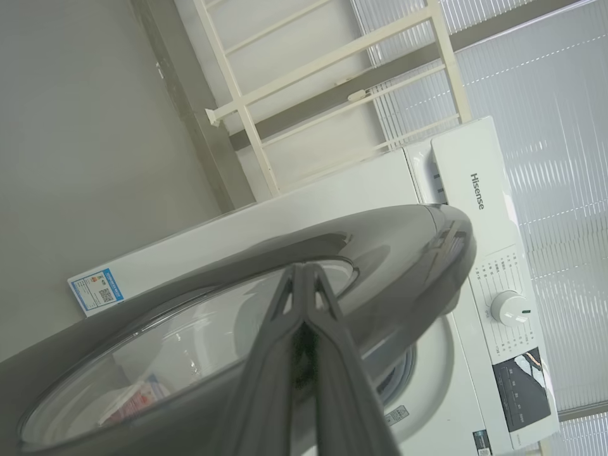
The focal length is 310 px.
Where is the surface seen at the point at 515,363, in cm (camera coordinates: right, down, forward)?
(37.9, 24.3, 52.7)

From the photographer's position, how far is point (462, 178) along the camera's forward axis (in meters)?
0.466

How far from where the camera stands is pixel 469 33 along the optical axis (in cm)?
134.7

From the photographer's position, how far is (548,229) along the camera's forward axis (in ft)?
5.069

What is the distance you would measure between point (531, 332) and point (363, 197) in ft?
1.242

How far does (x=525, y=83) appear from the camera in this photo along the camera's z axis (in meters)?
1.396

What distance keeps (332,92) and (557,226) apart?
4.336 ft

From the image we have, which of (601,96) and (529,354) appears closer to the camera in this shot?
(529,354)

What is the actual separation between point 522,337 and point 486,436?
0.216 metres

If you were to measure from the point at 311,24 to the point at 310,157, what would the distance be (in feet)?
1.853

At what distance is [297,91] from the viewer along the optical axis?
4.595ft

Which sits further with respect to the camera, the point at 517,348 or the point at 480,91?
the point at 480,91

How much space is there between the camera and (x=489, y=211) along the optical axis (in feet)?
1.567

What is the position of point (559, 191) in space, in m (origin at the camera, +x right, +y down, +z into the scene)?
(1.270, -0.182, 1.497)

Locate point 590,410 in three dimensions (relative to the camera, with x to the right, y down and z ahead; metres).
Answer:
(1.770, 1.121, 1.745)

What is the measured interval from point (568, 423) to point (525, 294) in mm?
2114

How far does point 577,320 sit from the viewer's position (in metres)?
1.642

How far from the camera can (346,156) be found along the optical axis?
146.2 cm

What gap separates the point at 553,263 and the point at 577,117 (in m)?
0.731

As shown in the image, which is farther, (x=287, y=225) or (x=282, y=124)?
(x=282, y=124)

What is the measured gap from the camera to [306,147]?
4.817ft
